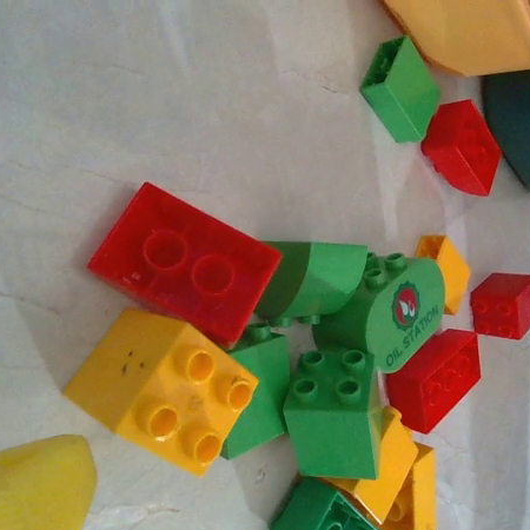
Operator: Which way, rightward or leftward in the camera's view, must the yellow brick at 163,388 be slid to knock into the green brick at 332,412?
A. leftward
B. rightward
Robot: B
Operator: With pixel x increasing to the right, is the yellow brick at 163,388's x-coordinate minus the image centre's x positive or negative?
A. negative
B. positive
Robot: A
Operator: Would a block dropped immediately to the image-right of the green brick at 332,412 crowd the space between the green brick at 332,412 and the red brick at 183,260?
A. yes
B. no
Robot: B
Operator: If a tool sits on the left side of the red brick at 183,260 in the camera's view and pushes it sideways, will the red brick at 183,260 move away from the gripper?
A. yes
B. no
Robot: B
